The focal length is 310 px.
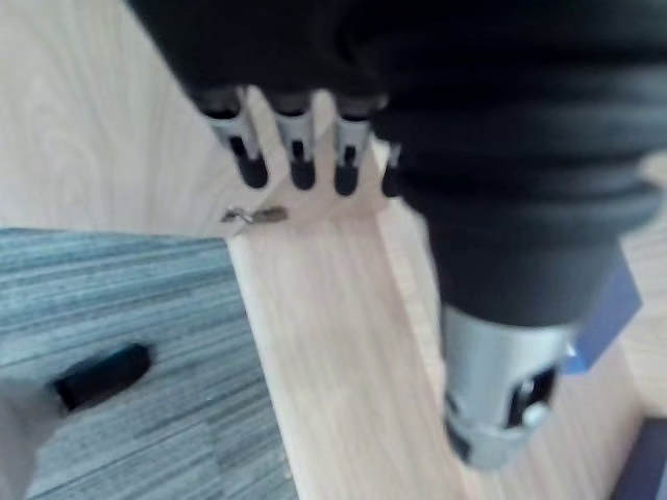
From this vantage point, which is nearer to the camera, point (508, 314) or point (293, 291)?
point (508, 314)

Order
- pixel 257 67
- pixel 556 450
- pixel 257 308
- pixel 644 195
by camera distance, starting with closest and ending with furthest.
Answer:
pixel 644 195 → pixel 257 67 → pixel 556 450 → pixel 257 308

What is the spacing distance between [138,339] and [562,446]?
23.39 inches

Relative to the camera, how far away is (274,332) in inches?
23.00

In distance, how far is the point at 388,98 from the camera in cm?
5.2

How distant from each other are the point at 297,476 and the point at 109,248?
0.526m

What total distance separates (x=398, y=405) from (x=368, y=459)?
0.124 m

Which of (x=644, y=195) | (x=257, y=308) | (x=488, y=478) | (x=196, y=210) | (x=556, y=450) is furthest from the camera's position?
(x=257, y=308)

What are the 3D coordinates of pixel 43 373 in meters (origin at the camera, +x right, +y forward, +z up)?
(-0.426, 0.448, -0.163)

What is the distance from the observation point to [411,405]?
709 mm

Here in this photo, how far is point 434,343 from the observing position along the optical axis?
72.3 centimetres

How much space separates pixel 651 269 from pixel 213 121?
53.8 centimetres

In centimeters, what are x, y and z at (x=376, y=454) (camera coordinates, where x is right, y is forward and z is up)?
(7.2, 63.4, -39.3)

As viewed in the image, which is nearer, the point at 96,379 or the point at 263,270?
the point at 96,379

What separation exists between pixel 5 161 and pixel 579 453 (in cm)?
62.1

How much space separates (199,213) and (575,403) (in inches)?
20.64

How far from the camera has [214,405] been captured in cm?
55.7

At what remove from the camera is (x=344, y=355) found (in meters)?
0.648

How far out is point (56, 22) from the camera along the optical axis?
6.54 inches

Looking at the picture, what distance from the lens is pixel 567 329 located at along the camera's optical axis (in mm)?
42

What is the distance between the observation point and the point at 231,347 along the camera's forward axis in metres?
0.597

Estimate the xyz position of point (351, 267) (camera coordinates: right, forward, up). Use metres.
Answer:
(0.025, 0.715, -0.017)

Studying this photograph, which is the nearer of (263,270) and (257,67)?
(257,67)
